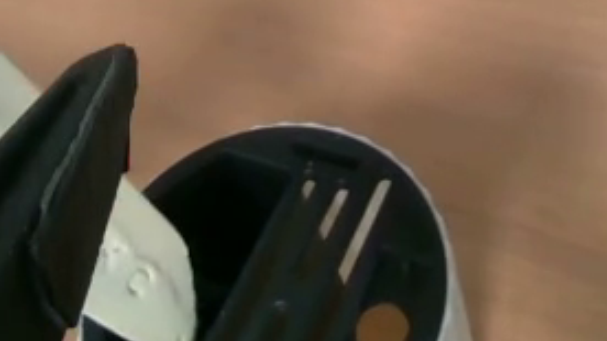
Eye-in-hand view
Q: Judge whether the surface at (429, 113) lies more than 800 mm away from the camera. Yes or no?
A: no
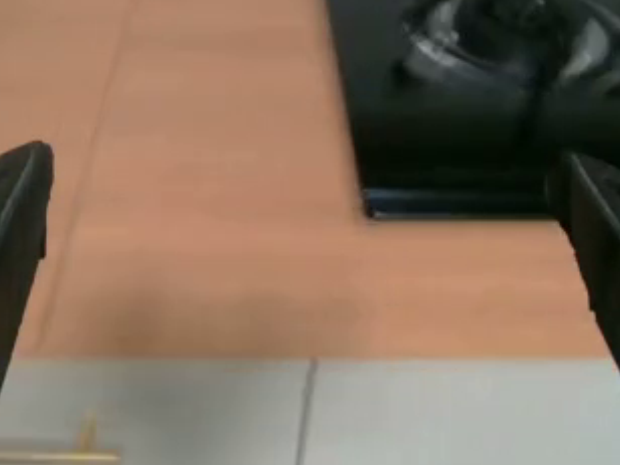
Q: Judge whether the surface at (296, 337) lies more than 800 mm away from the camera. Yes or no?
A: no
